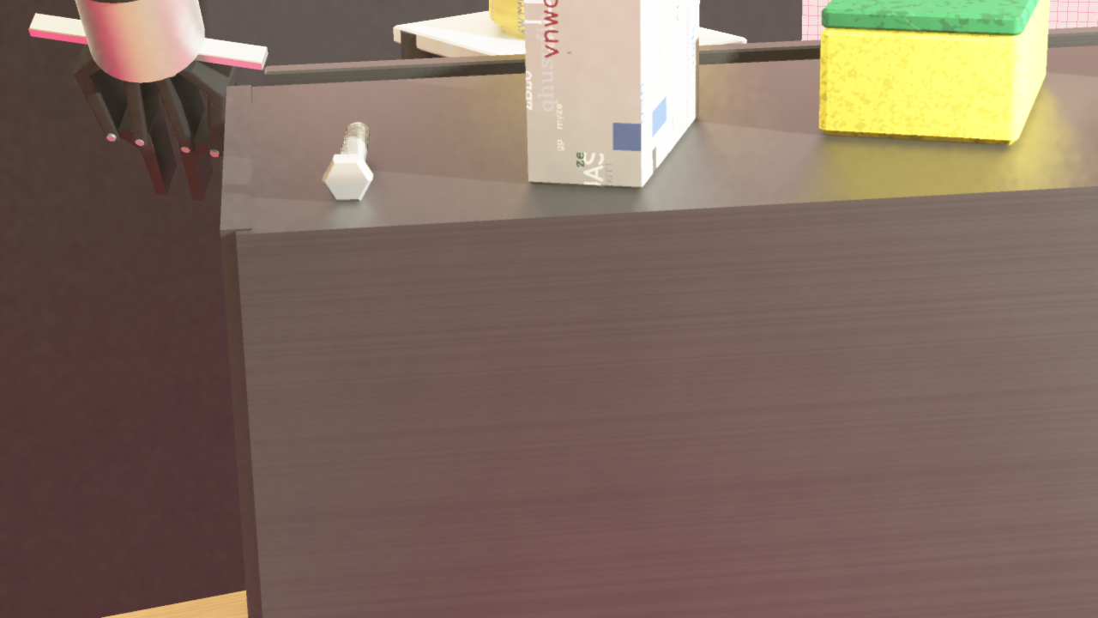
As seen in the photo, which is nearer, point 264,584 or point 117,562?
point 264,584

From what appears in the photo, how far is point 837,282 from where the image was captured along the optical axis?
625 millimetres

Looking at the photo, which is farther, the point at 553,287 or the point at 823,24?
the point at 823,24

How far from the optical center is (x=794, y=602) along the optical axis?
0.656 m

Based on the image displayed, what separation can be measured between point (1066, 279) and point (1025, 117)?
0.076 meters

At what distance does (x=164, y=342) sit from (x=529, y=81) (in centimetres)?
77.2

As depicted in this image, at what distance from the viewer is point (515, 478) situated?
2.072 ft

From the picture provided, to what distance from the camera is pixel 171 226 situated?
134.0 centimetres

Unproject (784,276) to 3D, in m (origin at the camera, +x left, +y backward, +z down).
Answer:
(-0.067, -0.622, -0.009)

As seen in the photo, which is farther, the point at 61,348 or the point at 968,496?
the point at 61,348

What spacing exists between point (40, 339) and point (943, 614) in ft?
2.612

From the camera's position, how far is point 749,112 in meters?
0.718

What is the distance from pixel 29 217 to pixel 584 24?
75.7cm

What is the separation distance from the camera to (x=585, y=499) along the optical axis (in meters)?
0.637

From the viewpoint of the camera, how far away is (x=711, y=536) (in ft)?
2.119

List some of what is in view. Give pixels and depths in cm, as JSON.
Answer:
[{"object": "bolt", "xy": [350, 166], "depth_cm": 62.3}]

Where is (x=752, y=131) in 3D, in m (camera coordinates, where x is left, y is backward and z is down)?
(-0.065, -0.693, -0.056)

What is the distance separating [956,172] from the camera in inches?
25.29
